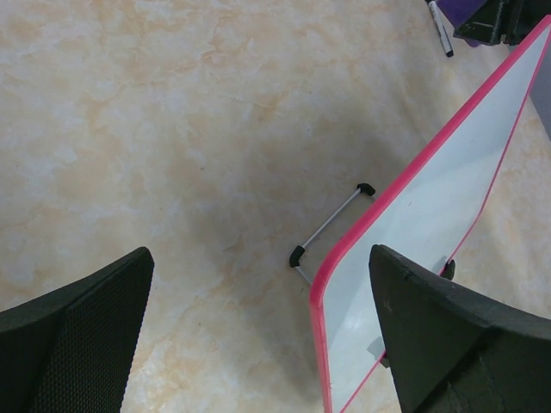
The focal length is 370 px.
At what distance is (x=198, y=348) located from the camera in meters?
0.37

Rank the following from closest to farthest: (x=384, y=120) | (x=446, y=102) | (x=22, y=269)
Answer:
(x=22, y=269) < (x=384, y=120) < (x=446, y=102)

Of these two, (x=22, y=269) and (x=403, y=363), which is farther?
(x=22, y=269)

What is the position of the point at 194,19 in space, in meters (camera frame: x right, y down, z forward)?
(-0.099, -0.227, 0.445)

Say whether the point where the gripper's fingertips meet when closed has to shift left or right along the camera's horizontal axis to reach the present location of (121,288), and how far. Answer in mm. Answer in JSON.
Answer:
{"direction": "left", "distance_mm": 41}

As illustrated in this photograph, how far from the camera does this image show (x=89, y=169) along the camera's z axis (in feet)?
1.18

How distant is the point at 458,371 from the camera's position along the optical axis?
0.08m

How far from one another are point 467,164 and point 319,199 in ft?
0.60

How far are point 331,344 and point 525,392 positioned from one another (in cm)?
19.2

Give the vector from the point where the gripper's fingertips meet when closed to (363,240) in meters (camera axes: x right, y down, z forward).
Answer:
(0.053, -0.001, 0.052)

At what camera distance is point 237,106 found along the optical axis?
0.44 meters

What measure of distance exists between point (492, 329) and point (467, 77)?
681 mm

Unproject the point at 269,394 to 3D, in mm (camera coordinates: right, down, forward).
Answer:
(-6, 196, 386)

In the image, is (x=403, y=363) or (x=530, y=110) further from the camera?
(x=530, y=110)

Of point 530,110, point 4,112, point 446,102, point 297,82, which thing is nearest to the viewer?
point 4,112

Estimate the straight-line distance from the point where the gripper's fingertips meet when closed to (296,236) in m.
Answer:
0.29

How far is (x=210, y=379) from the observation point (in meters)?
0.36

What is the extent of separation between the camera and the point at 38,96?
0.35 metres

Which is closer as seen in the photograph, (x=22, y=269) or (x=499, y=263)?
(x=22, y=269)

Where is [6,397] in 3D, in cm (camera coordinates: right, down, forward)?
(-4.7, 3.3, 6.2)

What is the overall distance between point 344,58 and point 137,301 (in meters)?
0.49

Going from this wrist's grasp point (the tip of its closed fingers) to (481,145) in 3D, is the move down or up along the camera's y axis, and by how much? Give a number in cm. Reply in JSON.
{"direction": "up", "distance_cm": 7.2}

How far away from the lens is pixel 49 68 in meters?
0.36

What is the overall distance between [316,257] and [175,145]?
0.677 feet

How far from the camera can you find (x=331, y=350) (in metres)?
0.25

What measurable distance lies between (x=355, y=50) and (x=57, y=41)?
38.7 centimetres

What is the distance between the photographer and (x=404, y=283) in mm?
113
